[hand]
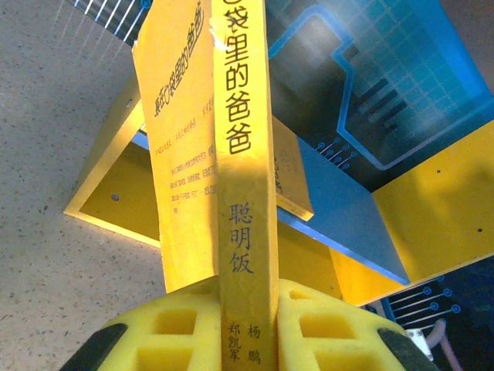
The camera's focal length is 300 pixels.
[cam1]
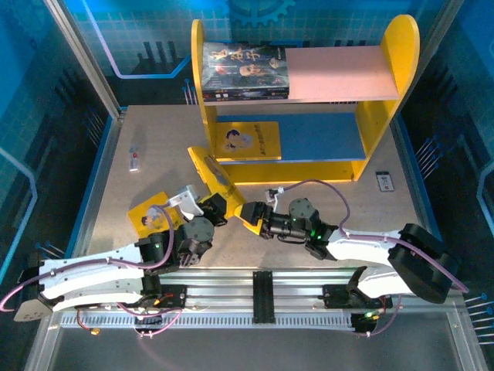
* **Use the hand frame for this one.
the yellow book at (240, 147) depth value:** 0.068 m
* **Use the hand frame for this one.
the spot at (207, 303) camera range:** 0.073 m
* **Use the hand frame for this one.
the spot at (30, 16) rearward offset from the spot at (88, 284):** 0.147 m
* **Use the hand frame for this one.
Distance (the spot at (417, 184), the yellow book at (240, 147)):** 0.590 m
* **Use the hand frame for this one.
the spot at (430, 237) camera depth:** 0.504 m
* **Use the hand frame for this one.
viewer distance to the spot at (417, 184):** 0.563 m
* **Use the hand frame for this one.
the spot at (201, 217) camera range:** 0.118 m
